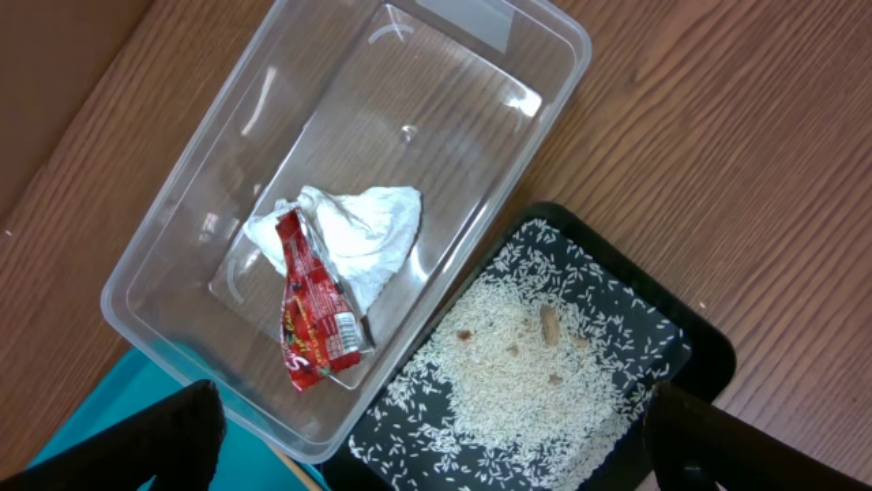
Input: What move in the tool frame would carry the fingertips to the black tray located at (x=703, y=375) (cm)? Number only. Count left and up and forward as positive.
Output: (-19.8, -15.1, 18.3)
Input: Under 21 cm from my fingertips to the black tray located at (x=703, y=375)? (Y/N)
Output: N
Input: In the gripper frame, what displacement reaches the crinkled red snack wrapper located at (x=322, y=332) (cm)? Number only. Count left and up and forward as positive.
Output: (8.7, -13.3, 21.1)
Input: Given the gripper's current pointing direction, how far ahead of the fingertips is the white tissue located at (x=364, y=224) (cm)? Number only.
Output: 25.0
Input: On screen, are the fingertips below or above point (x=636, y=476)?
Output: above
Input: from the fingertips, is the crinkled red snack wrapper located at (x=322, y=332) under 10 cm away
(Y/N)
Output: N
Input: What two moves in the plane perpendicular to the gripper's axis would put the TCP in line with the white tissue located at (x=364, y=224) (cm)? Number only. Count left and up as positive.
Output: (5.5, -5.9)
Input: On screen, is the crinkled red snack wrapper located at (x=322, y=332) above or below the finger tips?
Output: above
